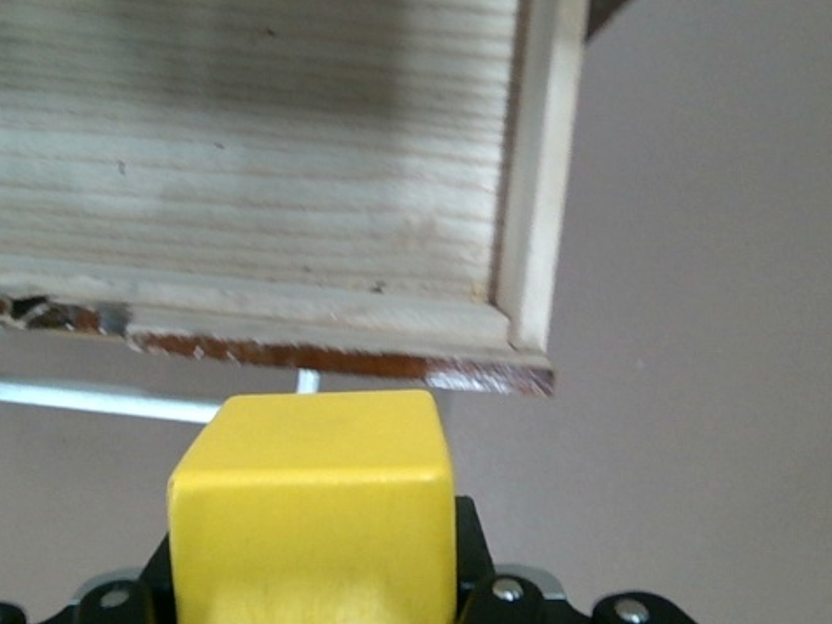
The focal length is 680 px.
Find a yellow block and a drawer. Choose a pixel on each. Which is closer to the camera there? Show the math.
Yellow block: at (313, 502), depth ≈ 12.1 cm
Drawer: at (248, 149), depth ≈ 27.5 cm
Comparison: 12.1 < 27.5
Answer: yellow block
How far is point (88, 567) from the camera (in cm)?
41.1
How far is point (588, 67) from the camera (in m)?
0.395
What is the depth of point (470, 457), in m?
0.406
